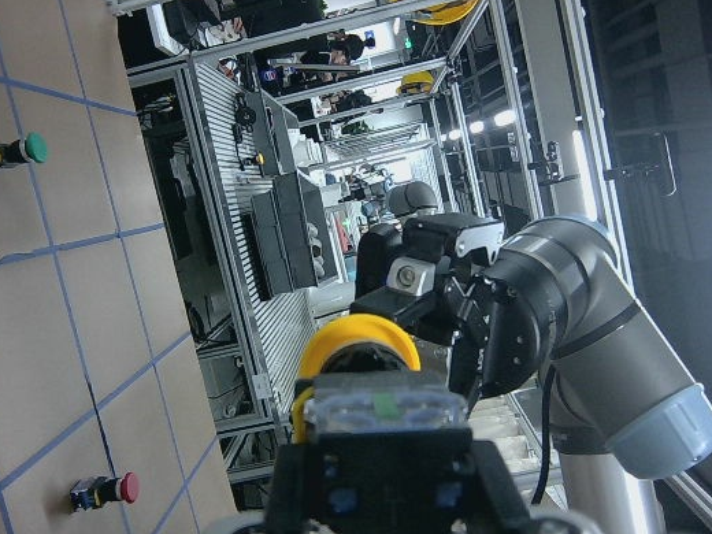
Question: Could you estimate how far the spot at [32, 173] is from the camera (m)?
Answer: 0.876 meters

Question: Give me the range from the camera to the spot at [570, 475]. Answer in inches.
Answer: 20.6 inches

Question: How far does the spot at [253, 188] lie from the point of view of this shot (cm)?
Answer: 235.8 centimeters

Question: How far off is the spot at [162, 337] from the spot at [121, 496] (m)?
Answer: 0.447 meters

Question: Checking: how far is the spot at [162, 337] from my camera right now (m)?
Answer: 1.222 meters

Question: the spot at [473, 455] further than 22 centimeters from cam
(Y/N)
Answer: N

